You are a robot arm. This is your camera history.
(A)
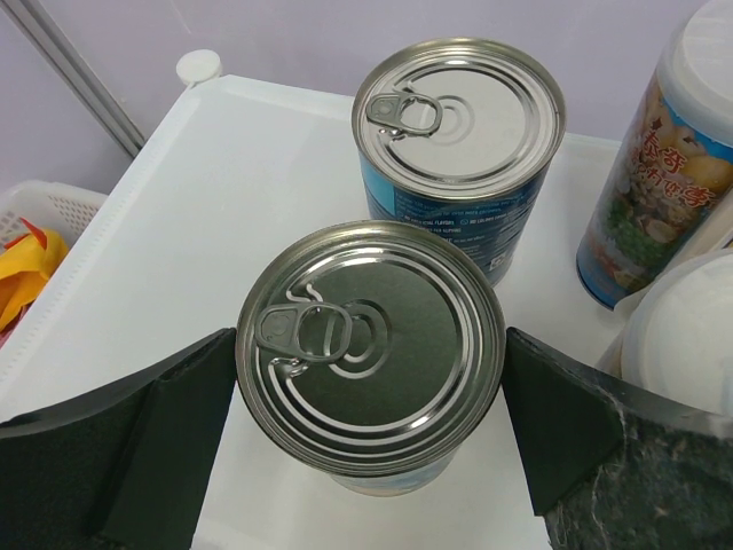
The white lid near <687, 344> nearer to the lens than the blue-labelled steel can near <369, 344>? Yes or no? yes
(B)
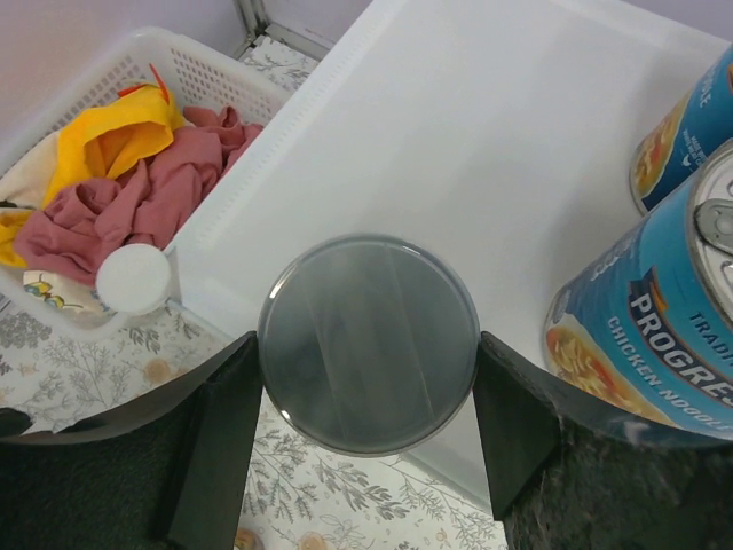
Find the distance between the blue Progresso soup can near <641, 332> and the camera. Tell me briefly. 140 millimeters, roughly.
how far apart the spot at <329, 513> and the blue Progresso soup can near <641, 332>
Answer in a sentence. It comes to 413 millimeters.
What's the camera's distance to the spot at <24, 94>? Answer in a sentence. The depth is 497 millimeters.
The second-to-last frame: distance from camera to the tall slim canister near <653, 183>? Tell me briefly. Roughly 169 millimeters from the viewpoint.
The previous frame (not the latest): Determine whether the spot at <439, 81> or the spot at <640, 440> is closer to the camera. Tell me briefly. Should be the spot at <640, 440>.
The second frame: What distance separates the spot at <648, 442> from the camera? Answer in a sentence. It's roughly 51 millimeters from the lens.
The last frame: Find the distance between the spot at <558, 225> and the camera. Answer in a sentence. I'd estimate 237 millimeters.
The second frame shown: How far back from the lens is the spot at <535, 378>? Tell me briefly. Around 97 millimeters.
